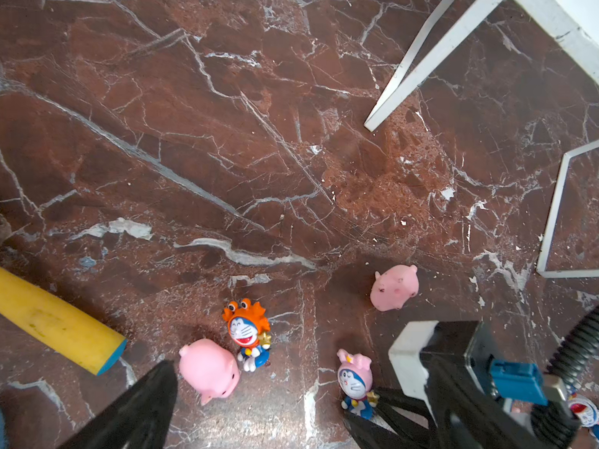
Of the yellow plastic toy shovel located at (61, 326) and the orange crab hat located at (242, 309), the object located farther from the end-effector's fingertips is the yellow plastic toy shovel.
With the small pink rubber pig located at (209, 370) as the reference, the yellow plastic toy shovel located at (61, 326) lies to the left in the picture.
